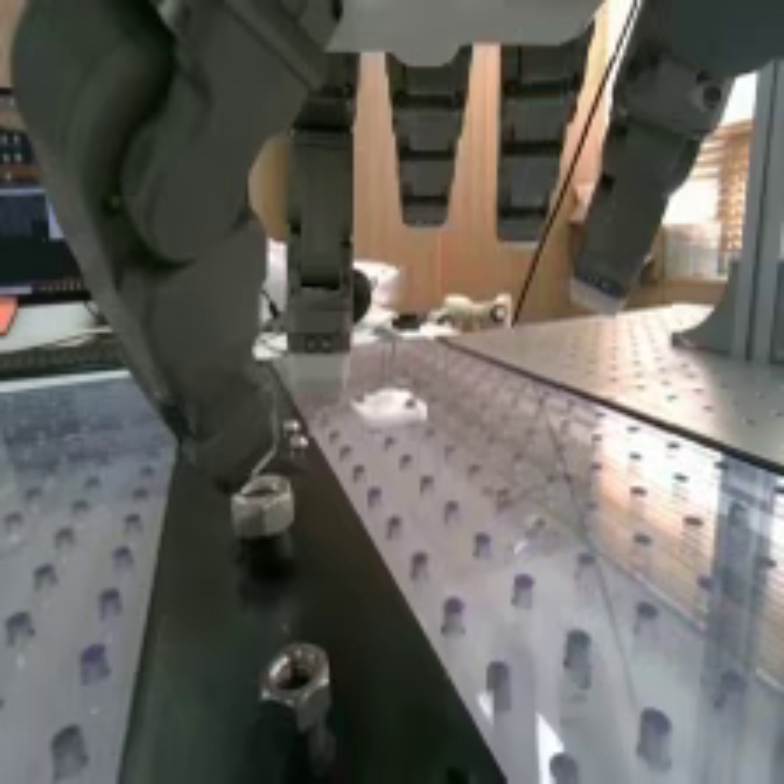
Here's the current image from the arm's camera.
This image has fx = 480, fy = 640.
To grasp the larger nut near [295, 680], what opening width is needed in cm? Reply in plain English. Side to side, the width of the larger nut near [295, 680] is about 1.3 cm.
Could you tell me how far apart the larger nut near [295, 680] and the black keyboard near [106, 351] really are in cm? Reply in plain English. The larger nut near [295, 680] and the black keyboard near [106, 351] are 94.1 cm apart.
